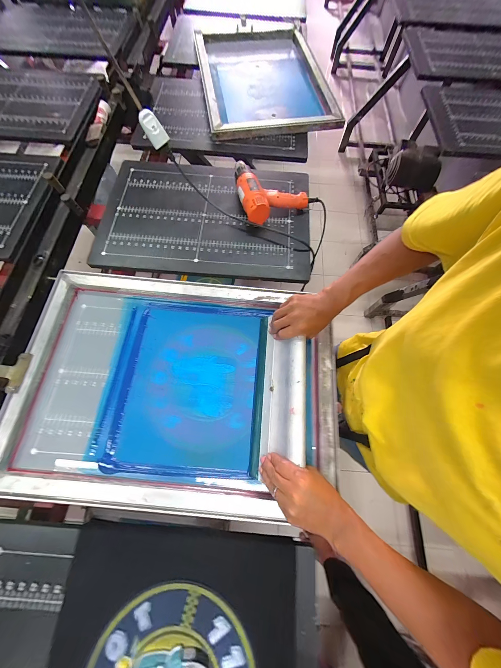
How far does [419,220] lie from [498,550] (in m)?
0.367

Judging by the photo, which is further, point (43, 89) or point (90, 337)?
point (43, 89)

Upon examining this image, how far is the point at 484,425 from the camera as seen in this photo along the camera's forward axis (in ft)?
0.597

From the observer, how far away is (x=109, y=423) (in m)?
0.450

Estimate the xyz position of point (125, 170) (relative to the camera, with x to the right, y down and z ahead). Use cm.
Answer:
(-38.8, -50.9, 67.9)

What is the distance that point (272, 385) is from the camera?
17.27 inches

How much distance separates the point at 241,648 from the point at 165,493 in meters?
0.264

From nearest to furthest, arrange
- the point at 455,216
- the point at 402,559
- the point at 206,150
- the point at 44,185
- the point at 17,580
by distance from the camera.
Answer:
1. the point at 455,216
2. the point at 402,559
3. the point at 17,580
4. the point at 44,185
5. the point at 206,150

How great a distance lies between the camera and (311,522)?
0.307 meters

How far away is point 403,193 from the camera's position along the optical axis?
1.543m

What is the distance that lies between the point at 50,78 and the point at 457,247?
5.183 ft

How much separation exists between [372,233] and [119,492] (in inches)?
84.82

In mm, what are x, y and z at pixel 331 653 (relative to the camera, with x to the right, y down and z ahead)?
(351, 1386, 948)

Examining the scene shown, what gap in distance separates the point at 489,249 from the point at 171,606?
65.9 centimetres

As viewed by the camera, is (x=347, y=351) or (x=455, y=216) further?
(x=347, y=351)

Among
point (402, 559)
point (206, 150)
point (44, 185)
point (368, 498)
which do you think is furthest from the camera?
point (368, 498)

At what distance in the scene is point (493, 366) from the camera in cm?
17.7

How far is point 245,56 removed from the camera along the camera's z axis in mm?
919

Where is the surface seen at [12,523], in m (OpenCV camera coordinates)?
(-0.438, 0.349, 0.402)

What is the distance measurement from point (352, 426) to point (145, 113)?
0.845m

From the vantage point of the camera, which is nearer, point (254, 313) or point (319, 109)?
point (254, 313)

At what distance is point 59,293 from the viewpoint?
1.736 feet

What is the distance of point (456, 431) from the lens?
0.203 metres
